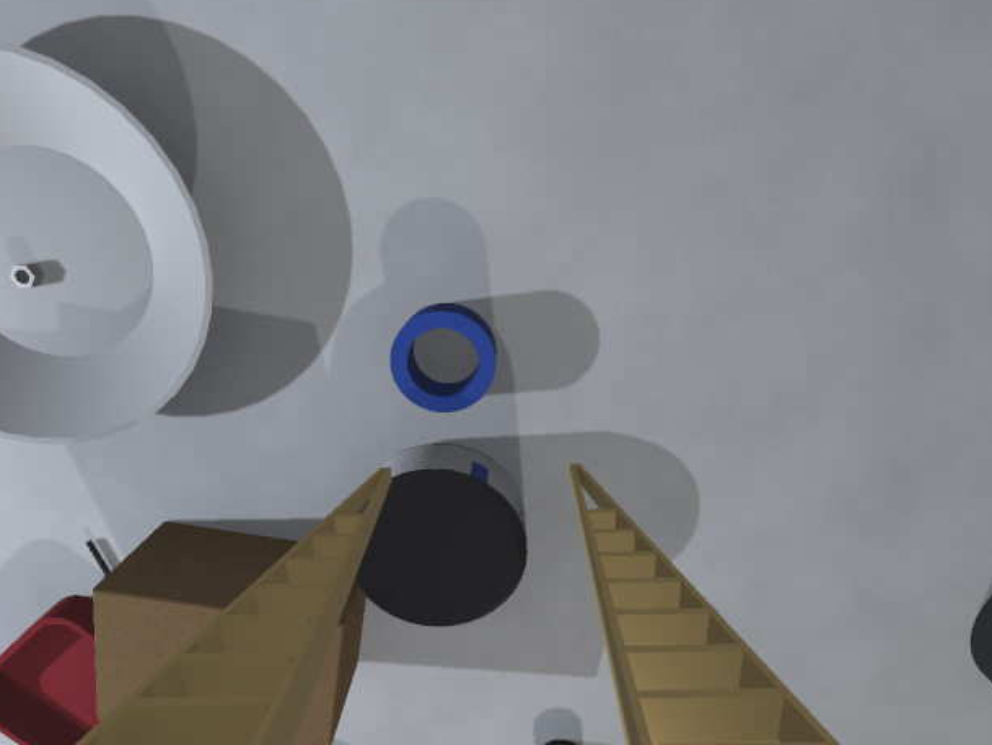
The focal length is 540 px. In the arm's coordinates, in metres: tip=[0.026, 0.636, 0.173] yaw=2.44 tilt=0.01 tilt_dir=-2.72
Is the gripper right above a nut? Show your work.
Nut: at (21, 277)
Spot straight below the gripper: (488, 389)
Error right in the image: about -0.207 m
Error up in the image: about 0.053 m
Image right, in the arm's axes = (cos(yaw), sin(yaw)) = (cos(2.44), sin(2.44)) = (-0.764, 0.645)
Image up, in the arm's axes = (-sin(yaw), cos(yaw)) = (-0.645, -0.764)
Move = error right * image right + error up * image up = -0.207 * (-0.764, 0.645) + 0.053 * (-0.645, -0.764) = (0.124, -0.174) m
Target = tip + move = (0.026, 0.636) + (0.124, -0.174) = (0.150, 0.462) m
Distance to move = sqrt(0.124^2 + (-0.174)^2) = 0.214 m
Lined up (within 0.02 m)? 0.214 >= 0.02, so no
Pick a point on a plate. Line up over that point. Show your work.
Plate: at (90, 255)
Spot straight below the gripper: (488, 389)
Error right in the image: about -0.176 m
Error up in the image: about 0.062 m
Image right, in the arm's axes = (cos(yaw), sin(yaw)) = (cos(2.44), sin(2.44)) = (-0.764, 0.645)
Image up, in the arm's axes = (-sin(yaw), cos(yaw)) = (-0.645, -0.764)
Move = error right * image right + error up * image up = -0.176 * (-0.764, 0.645) + 0.062 * (-0.645, -0.764) = (0.094, -0.161) m
Target = tip + move = (0.026, 0.636) + (0.094, -0.161) = (0.120, 0.475) m
Distance to move = sqrt(0.094^2 + (-0.161)^2) = 0.186 m
Already lined up (within 0.02 m)? 0.186 >= 0.02, so no
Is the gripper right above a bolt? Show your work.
Bolt: at (98, 558)
Spot straight below the gripper: (488, 389)
Error right in the image: about -0.209 m
Error up in the image: about -0.095 m
Image right, in the arm's axes = (cos(yaw), sin(yaw)) = (cos(2.44), sin(2.44)) = (-0.764, 0.645)
Image up, in the arm's axes = (-sin(yaw), cos(yaw)) = (-0.645, -0.764)
Move = error right * image right + error up * image up = -0.209 * (-0.764, 0.645) + (-0.095) * (-0.645, -0.764) = (0.221, -0.062) m
Target = tip + move = (0.026, 0.636) + (0.221, -0.062) = (0.247, 0.574) m
Distance to move = sqrt(0.221^2 + (-0.062)^2) = 0.230 m
Lined up (within 0.02 m)? 0.230 >= 0.02, so no
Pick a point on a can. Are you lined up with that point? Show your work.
Can: at (445, 538)
Spot straight below the gripper: (488, 389)
Error right in the image: about -0.021 m
Error up in the image: about -0.066 m
Image right, in the arm's axes = (cos(yaw), sin(yaw)) = (cos(2.44), sin(2.44)) = (-0.764, 0.645)
Image up, in the arm's axes = (-sin(yaw), cos(yaw)) = (-0.645, -0.764)
Move = error right * image right + error up * image up = -0.021 * (-0.764, 0.645) + (-0.066) * (-0.645, -0.764) = (0.059, 0.037) m
Target = tip + move = (0.026, 0.636) + (0.059, 0.037) = (0.085, 0.673) m
Distance to move = sqrt(0.059^2 + 0.037^2) = 0.070 m
Lined up (within 0.02 m)? 0.070 >= 0.02, so no
